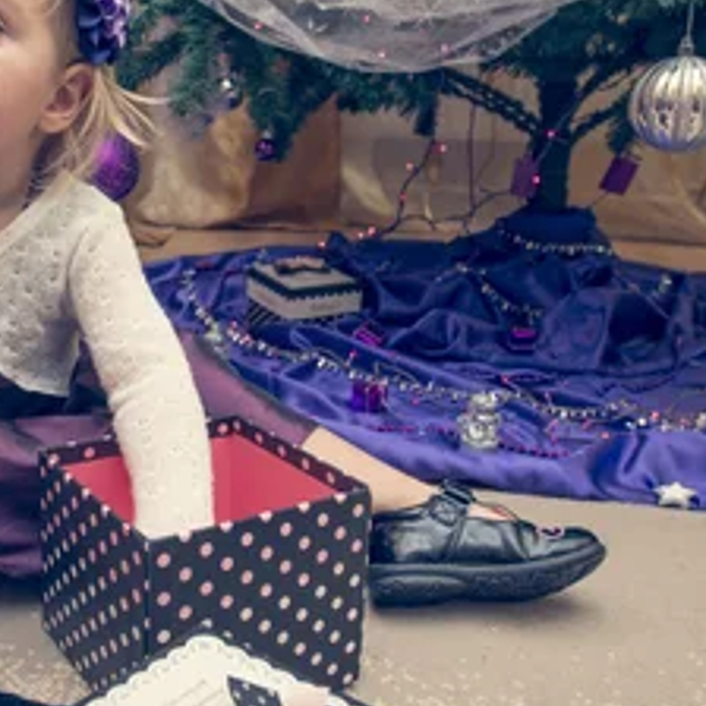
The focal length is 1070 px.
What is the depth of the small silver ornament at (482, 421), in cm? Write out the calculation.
Edge pixels: (481, 391), (481, 451)
Real size parallel to the image plane ≈ 7.3 cm
Apparent size = 451 − 391 = 60 px
Distance from the camera = focal length × real size ÷ apparent size = 1070 × 7.3 ÷ 60 = 130.2 cm
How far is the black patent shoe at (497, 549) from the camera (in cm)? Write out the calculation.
Edge pixels: (368, 557), (606, 549)
Real size parallel to the image plane ≈ 20.7 cm
Apparent size = √((606 − 368)² + (557 − 549)²) = 238 px
Distance from the camera = focal length × real size ÷ apparent size = 1070 × 20.7 ÷ 238 = 93.1 cm
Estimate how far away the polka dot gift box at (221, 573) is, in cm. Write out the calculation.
Edge pixels: (42, 555), (368, 555)
Real size parallel to the image plane ≈ 23.5 cm
Apparent size = 368 − 42 = 326 px
Distance from the camera = focal length × real size ÷ apparent size = 1070 × 23.5 ÷ 326 = 77.1 cm
